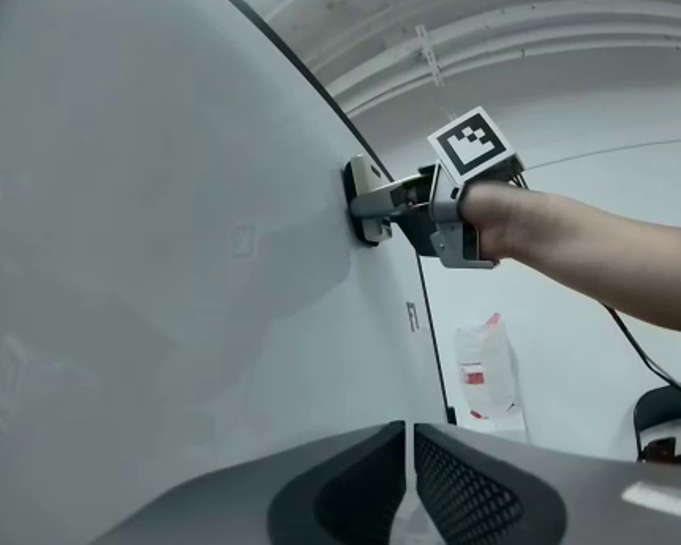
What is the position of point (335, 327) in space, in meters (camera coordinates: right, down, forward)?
(-0.005, 0.051, 0.220)

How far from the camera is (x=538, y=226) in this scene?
16.9 cm

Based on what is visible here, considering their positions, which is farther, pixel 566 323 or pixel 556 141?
pixel 556 141

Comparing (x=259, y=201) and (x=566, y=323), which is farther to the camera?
(x=566, y=323)

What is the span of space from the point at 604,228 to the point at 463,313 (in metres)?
1.199

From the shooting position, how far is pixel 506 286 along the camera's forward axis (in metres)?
1.082

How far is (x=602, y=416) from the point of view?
605mm

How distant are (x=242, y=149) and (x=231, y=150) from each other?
0.012 metres

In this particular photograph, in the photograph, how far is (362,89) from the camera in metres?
1.381

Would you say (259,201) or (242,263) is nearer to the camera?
(242,263)

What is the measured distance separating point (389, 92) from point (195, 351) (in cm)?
175.0

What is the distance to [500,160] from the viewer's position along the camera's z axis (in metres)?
0.181

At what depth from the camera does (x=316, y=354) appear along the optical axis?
187 millimetres

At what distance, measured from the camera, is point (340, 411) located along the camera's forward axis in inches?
7.32

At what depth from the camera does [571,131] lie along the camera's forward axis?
37.41 inches

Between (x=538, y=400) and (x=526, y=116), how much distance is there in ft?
5.871

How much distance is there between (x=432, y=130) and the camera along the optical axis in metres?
1.548

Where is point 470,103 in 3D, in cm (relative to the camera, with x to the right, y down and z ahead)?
(84.6, -126.9, 140.2)

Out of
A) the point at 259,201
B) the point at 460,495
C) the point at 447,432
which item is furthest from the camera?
the point at 259,201

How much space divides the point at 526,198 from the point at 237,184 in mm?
238

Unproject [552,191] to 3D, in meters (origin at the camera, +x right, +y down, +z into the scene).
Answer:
(1.151, -0.513, 0.998)

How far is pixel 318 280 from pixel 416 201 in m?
0.136

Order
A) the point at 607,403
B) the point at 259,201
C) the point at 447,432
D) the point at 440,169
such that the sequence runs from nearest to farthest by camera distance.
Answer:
the point at 447,432 < the point at 259,201 < the point at 440,169 < the point at 607,403
